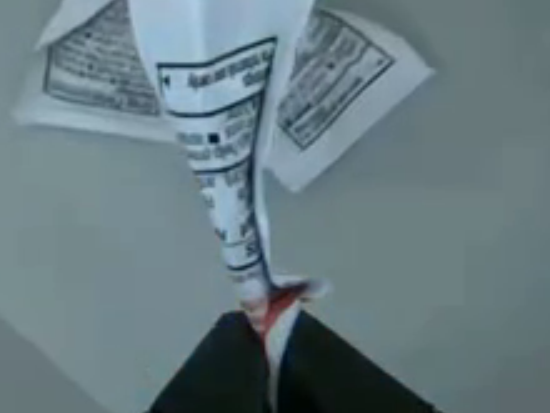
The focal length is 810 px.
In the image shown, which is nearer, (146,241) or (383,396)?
(383,396)

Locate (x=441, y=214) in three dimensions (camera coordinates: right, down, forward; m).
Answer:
(0.028, 0.001, 0.142)

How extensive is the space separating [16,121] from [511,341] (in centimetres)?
9.7

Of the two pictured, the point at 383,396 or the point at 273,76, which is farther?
the point at 273,76

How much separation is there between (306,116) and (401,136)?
0.64 inches

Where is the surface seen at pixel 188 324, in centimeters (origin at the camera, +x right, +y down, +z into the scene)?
(-1.7, 2.3, 15.4)

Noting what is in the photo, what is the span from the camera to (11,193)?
0.147 m

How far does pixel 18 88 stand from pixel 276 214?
0.168 ft

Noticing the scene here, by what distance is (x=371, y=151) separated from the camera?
13.9 centimetres

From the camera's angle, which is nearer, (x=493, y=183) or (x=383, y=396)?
(x=383, y=396)

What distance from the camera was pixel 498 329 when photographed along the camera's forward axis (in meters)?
0.148

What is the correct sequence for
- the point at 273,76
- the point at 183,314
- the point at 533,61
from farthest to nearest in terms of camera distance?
1. the point at 183,314
2. the point at 533,61
3. the point at 273,76

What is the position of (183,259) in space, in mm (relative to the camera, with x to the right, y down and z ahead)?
(-17, 10, 148)

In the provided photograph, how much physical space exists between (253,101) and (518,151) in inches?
2.14

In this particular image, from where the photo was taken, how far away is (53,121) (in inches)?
5.54

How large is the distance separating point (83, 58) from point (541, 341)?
0.310 ft

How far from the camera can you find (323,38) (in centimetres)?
13.0

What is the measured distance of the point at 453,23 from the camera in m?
0.131

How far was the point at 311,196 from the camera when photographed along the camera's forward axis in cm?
14.2

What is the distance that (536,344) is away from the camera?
0.148 metres

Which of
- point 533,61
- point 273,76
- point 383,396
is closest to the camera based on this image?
point 383,396

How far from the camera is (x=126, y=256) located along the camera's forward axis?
14.9 centimetres
